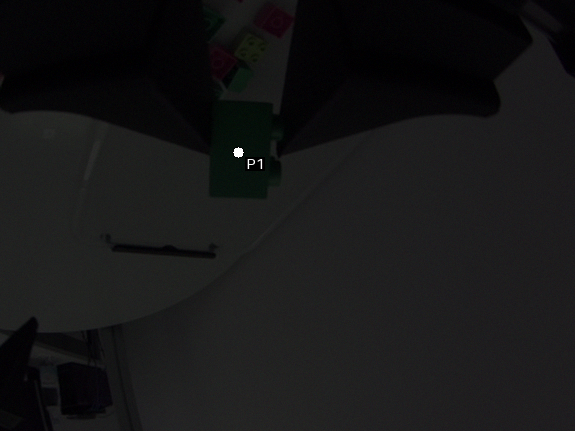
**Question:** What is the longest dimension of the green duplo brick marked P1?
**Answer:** ~0.031 m

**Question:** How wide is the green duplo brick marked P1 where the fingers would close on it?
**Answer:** ~0.019 m

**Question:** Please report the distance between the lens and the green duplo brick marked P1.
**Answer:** ~0.091 m

